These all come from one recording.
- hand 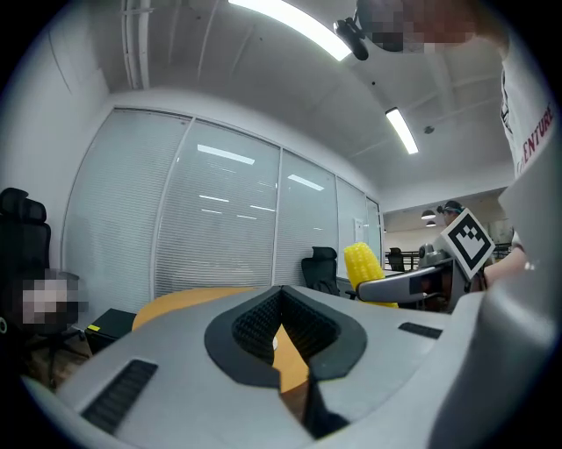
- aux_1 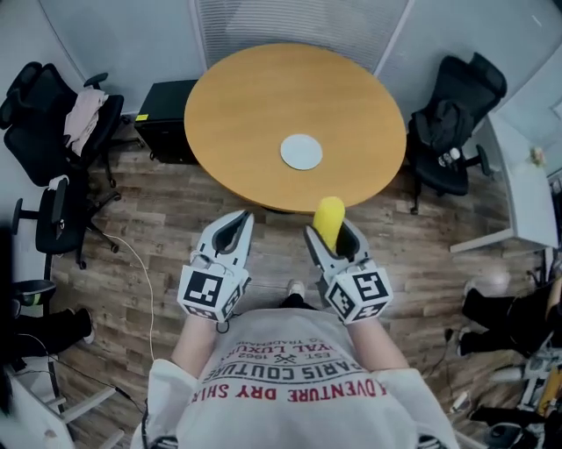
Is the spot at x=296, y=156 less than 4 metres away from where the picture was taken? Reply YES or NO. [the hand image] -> YES
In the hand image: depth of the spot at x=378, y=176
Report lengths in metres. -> 3.29
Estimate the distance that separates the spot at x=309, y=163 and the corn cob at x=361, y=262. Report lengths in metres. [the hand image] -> 1.91
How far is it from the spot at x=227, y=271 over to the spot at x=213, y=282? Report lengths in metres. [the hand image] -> 0.15
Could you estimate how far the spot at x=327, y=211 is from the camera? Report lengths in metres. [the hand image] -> 1.85
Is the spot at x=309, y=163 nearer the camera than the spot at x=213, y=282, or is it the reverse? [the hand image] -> spot at x=213, y=282
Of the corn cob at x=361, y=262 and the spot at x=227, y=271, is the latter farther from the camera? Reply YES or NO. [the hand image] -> YES
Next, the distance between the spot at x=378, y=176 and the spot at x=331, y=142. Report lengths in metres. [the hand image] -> 2.16
